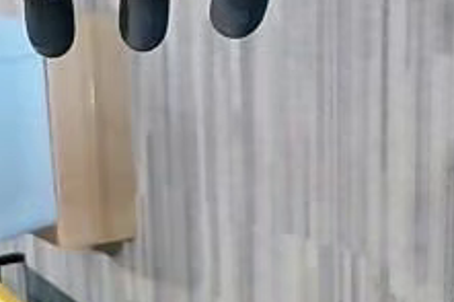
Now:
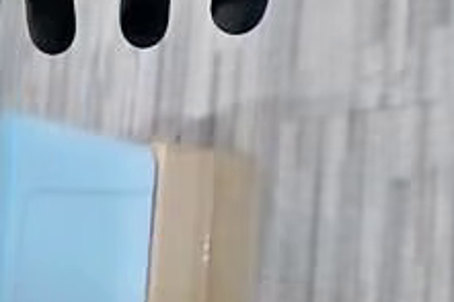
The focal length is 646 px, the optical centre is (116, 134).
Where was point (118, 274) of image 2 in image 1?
[28, 122]
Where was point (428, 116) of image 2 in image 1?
out of view
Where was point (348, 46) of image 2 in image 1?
out of view
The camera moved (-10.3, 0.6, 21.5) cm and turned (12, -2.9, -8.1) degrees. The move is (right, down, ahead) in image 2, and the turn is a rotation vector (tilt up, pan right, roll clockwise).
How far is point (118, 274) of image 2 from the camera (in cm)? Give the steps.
In image 1: (28, 122)
Lens distortion: small
Corrected for the turn = (28, 122) rotated by (-12, 2.9, 8.1) degrees = (53, 248)
Shift in x = 53 − 118 = -65 px
Pixels from centre = 53 − 116 = -63 px
Depth = (focal length × move right − pixels from centre × move ahead) ÷ shift = (646 × (-10.3) − (-63) × 21.5) ÷ (-65) = (-6653.8 − (-1354.5)) ÷ (-65) = -5299.3 ÷ (-65) = 81.5 cm
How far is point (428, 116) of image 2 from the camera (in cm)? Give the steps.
In image 1: out of view, so can't triangulate
Depth ≈ 58.3 cm
